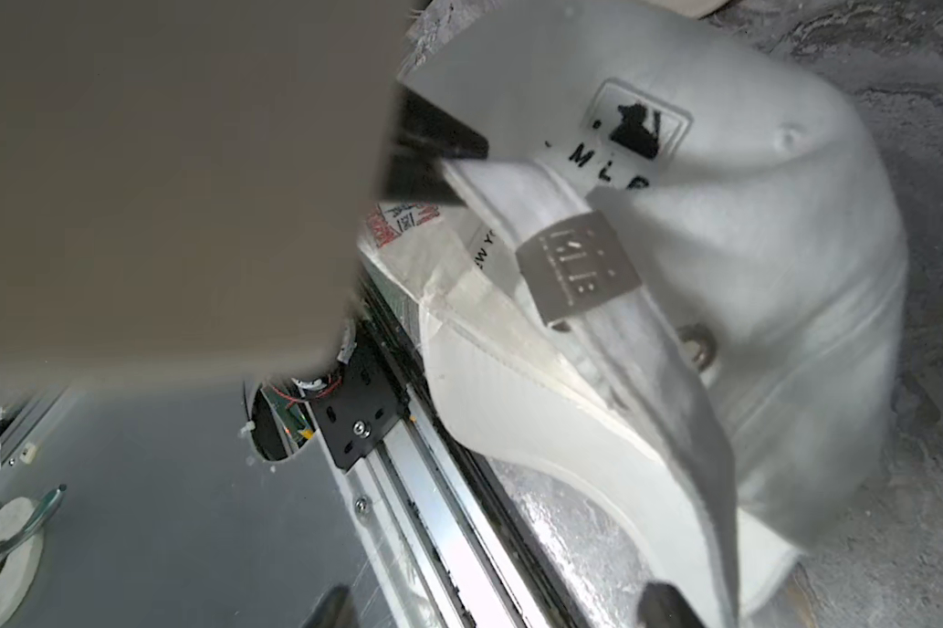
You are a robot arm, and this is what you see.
fingertips to the white cap @ 724,159 = 120 mm
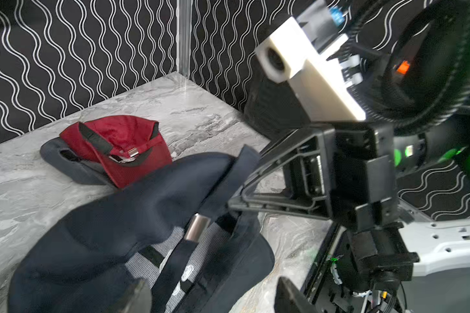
fingertips to the dark strap @ 214,203 = 77 mm
